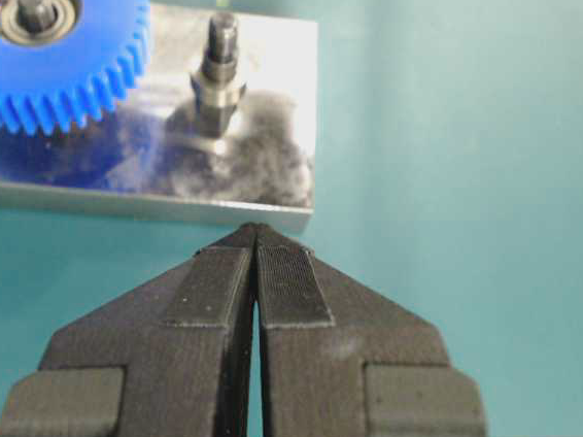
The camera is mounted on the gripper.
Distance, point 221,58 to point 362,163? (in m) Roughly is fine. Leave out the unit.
0.10

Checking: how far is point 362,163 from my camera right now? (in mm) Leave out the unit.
320

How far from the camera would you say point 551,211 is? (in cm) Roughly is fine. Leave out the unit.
32

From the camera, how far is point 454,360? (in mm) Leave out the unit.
287

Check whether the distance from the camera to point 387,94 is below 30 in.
Yes

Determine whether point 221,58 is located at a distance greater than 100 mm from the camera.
Yes

